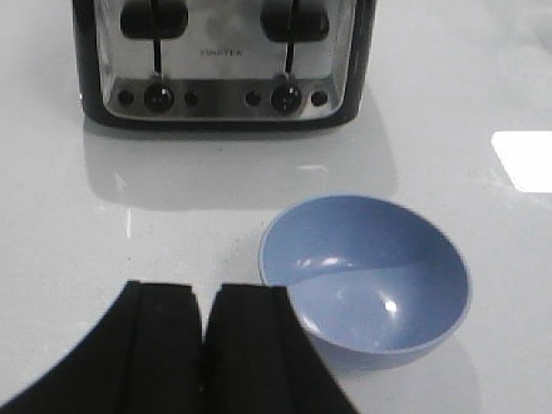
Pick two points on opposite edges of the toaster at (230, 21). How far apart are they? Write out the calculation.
Physical span ≈ 24.9 cm
Edge pixels: (74, 21), (371, 21)
Span in the image = 371 - 74 = 297 px
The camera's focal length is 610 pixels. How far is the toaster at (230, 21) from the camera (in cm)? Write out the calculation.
Depth = focal length × physical span / span in the image = 610 × 24.9 / 297 = 51.1 cm
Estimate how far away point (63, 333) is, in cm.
42.9
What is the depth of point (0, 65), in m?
0.686
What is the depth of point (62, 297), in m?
0.451
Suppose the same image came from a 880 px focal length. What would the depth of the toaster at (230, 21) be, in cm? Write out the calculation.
Depth = focal length × physical span / span in the image = 880 × 24.9 / 297 = 73.8 cm
